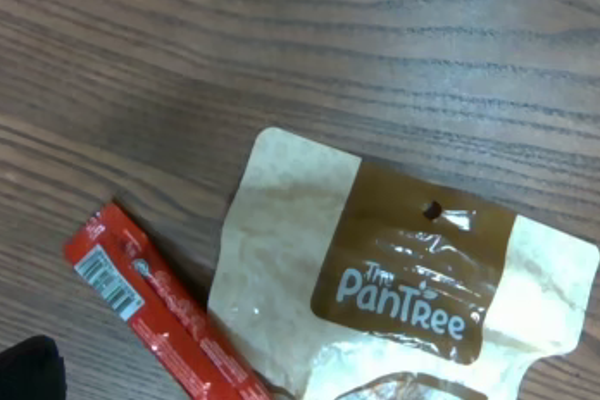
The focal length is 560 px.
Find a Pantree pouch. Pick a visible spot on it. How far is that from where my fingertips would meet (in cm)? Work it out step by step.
Where the fingertips would meet: at (344, 369), depth ≈ 9.5 cm
Pantree pouch: at (395, 292), depth ≈ 22.0 cm
Ahead = object depth - fingertip depth = 22.0 - 9.5 = 12.5 cm
Right of the fingertips ≈ 1.9 cm
Down from the fingertips ≈ 1.4 cm
Straight-line distance = sqrt(ahead^2 + right^2 + down^2) = sqrt(12.5^2 + 1.9^2 + 1.4^2) = 12.7 cm
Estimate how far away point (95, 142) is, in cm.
23.1
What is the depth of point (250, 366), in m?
0.229
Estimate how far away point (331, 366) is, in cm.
22.1
